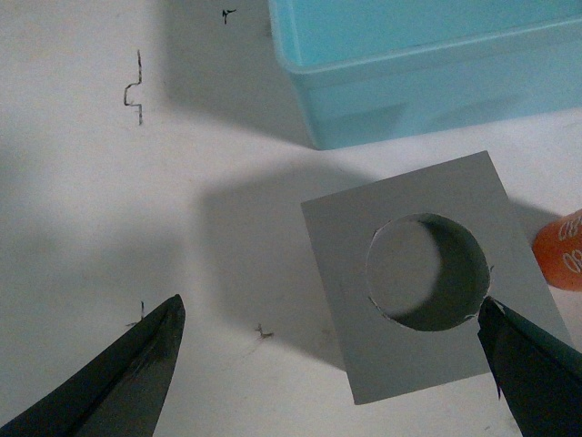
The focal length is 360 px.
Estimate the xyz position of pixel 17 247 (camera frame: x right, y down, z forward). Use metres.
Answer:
(-0.209, 0.018, 0.275)

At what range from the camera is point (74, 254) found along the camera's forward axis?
267mm

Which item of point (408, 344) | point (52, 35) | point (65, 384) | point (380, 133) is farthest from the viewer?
point (52, 35)

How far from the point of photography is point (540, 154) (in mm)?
240

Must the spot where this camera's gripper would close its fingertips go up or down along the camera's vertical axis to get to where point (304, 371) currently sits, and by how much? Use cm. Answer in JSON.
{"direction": "down", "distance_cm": 7.1}

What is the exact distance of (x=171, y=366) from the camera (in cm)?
9.2

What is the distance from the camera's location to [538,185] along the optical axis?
0.771ft

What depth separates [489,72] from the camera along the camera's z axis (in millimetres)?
179

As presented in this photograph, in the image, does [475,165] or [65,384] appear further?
[475,165]

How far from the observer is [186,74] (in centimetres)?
29.3

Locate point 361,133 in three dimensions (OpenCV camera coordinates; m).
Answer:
(0.046, -0.058, 0.234)

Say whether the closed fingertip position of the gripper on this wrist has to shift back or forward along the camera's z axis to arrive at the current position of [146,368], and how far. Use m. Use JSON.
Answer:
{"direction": "back", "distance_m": 0.023}

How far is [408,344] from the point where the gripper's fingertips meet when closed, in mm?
66

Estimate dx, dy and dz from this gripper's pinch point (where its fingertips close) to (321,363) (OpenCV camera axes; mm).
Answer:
(10, 66, 124)

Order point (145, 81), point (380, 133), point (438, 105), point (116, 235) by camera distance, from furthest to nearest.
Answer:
point (145, 81), point (116, 235), point (380, 133), point (438, 105)

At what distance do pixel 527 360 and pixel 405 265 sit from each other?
88 mm

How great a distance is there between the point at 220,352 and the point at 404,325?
0.427 feet

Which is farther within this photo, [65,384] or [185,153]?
[185,153]

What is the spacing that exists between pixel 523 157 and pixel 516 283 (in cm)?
13.2

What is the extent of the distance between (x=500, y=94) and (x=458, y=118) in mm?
30

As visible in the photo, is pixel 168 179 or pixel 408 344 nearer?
pixel 408 344

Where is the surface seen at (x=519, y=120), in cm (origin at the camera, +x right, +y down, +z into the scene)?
(15.7, -7.1, 24.7)

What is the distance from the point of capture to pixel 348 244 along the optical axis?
0.16 metres

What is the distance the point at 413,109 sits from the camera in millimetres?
209

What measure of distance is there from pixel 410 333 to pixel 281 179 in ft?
0.48

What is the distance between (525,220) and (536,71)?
9.2 cm

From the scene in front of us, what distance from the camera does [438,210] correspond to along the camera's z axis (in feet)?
0.52
